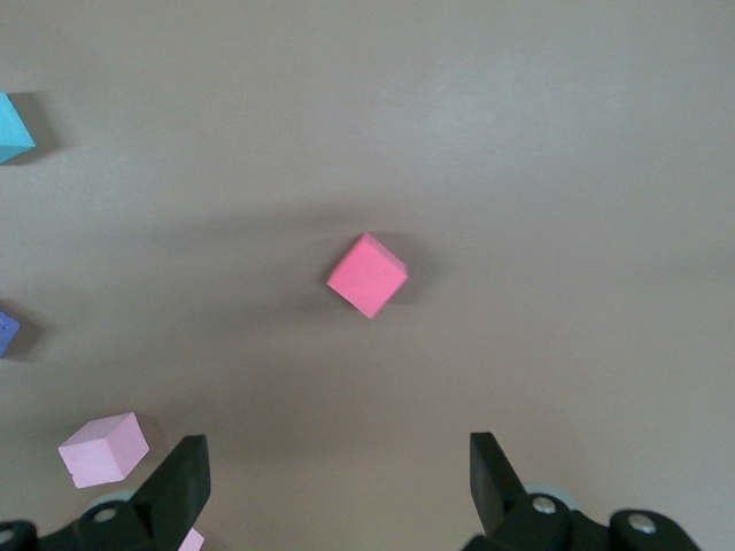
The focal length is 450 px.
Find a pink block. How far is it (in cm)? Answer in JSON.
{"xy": [369, 276], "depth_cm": 45.6}
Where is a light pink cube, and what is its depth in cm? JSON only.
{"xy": [108, 447], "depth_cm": 52.5}
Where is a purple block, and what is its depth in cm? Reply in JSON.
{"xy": [8, 326], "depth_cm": 53.8}
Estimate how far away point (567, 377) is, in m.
0.53
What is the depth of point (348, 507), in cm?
59.8
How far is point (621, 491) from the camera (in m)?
0.57
